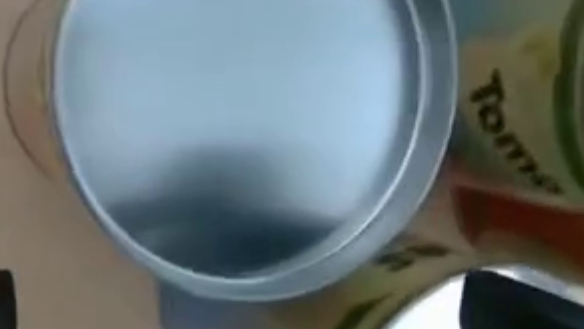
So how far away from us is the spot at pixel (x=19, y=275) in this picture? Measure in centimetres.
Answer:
Roughly 18.1 centimetres.
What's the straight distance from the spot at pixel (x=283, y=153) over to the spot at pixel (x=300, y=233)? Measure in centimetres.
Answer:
Somewhere around 1.4 centimetres.
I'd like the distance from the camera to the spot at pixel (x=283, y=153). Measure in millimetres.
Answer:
Estimated at 105 millimetres.
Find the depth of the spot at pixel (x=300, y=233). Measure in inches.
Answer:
4.3 inches, roughly.
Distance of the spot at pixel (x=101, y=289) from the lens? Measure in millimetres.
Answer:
Roughly 194 millimetres from the viewpoint.
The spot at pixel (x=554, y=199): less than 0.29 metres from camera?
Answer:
Yes
